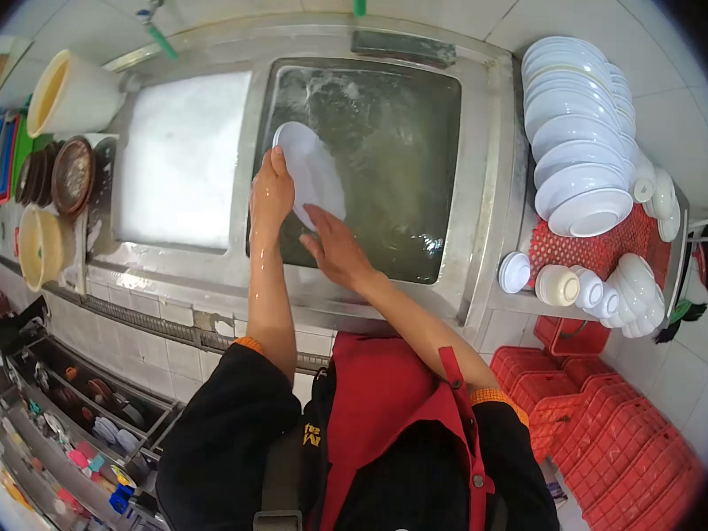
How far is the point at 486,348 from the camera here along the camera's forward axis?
60.57 inches

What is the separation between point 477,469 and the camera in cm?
18.7

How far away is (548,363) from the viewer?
1.242 meters

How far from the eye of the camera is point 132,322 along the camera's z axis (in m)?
1.565

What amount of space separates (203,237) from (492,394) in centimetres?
67.0

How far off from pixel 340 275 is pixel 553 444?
156.7 centimetres

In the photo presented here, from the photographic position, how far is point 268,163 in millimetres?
368

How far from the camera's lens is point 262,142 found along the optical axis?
51.9 centimetres

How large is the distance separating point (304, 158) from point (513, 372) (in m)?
1.469

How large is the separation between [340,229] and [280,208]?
0.130 m

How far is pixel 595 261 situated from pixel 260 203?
0.813m

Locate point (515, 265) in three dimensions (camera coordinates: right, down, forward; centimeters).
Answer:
(34.3, -0.3, 50.5)

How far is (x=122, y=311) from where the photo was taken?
156.4 centimetres

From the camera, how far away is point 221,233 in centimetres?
58.8

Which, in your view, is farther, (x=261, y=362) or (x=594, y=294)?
(x=594, y=294)

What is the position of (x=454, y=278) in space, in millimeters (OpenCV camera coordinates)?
(209, 25, 543)

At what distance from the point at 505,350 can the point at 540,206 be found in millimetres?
1309

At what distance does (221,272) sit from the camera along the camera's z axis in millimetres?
565

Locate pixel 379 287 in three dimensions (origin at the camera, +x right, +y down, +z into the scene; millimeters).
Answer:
(39, 34, 419)
